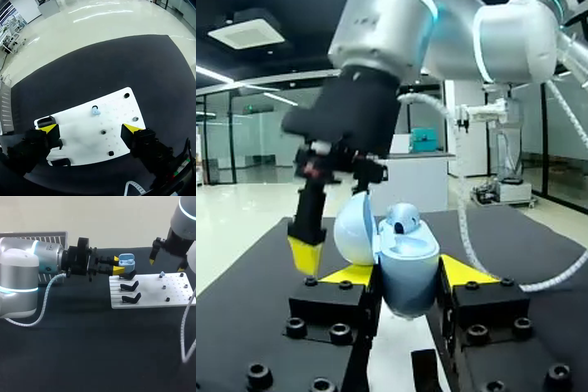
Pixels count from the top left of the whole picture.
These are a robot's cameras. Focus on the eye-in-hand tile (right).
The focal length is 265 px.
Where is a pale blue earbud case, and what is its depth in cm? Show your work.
Pixel: (410, 273)
Opposite edges: (379, 266), (440, 252)
Apparent span = √((440 - 379)² + (266 - 252)²) = 63 px
Real span ≈ 2.5 cm
Depth = focal length · real span / apparent span = 265 · 2.5 / 63 = 10.5 cm
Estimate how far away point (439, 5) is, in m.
0.25
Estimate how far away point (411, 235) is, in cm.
10.9
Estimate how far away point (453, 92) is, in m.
4.82
